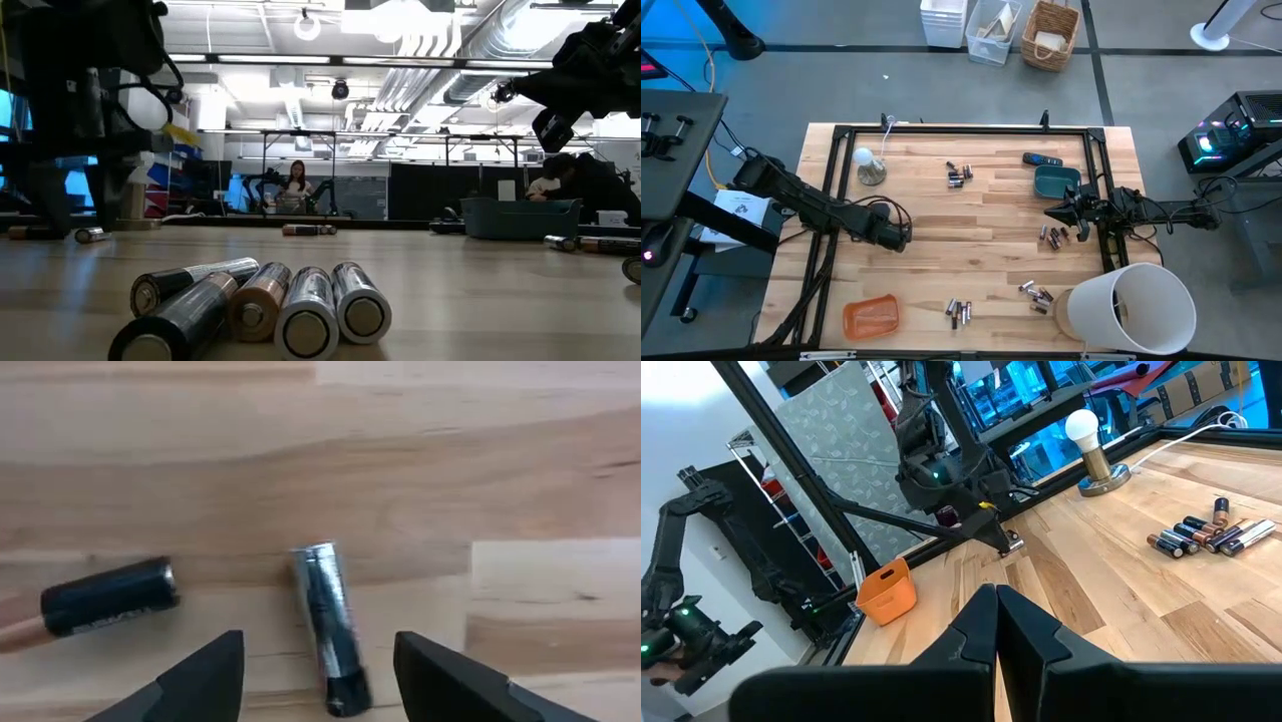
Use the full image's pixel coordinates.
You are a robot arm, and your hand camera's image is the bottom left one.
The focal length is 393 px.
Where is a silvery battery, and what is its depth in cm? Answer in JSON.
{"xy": [331, 624], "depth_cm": 10.7}
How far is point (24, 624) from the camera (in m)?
0.10
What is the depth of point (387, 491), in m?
0.11
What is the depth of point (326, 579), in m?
0.11
